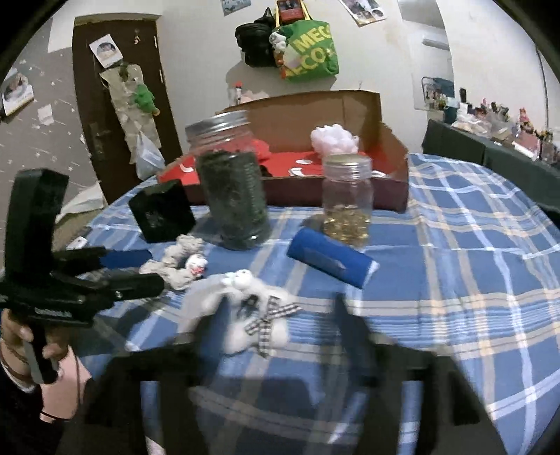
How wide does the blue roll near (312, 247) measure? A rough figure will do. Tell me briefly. The blue roll near (312, 247): about 27 mm.
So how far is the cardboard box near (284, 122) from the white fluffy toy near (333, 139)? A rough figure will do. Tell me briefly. Estimated: 151 mm.
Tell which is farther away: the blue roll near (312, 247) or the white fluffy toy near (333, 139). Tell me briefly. Farther: the white fluffy toy
